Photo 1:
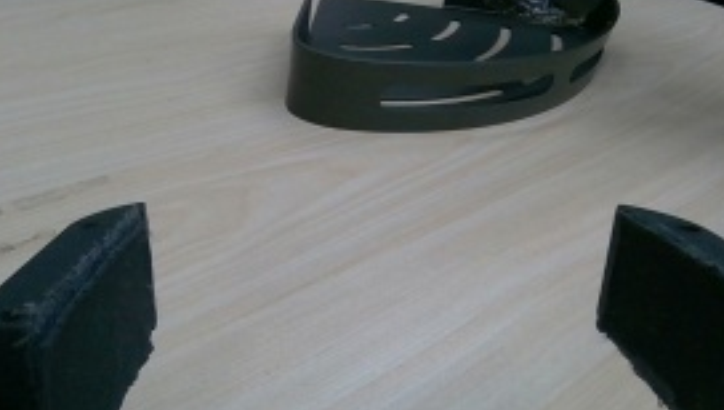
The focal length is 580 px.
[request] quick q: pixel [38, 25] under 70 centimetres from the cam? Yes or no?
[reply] yes
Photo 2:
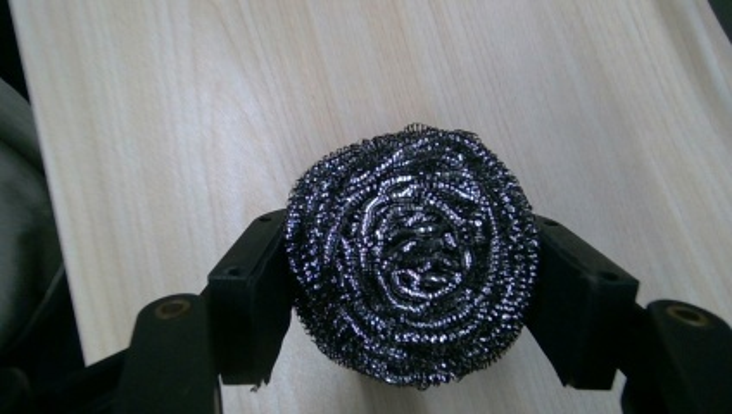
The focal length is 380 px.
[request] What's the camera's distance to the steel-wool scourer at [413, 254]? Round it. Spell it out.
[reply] six centimetres
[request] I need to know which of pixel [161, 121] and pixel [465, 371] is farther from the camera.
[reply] pixel [161, 121]
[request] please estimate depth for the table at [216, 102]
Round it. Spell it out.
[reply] thirteen centimetres
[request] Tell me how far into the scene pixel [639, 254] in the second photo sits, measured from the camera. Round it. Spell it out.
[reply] twelve centimetres
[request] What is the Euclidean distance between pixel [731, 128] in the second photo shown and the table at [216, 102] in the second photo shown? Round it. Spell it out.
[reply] seventeen centimetres
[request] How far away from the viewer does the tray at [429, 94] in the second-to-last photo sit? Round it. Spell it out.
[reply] thirty-two centimetres
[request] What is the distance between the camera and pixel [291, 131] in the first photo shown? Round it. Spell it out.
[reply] thirty centimetres
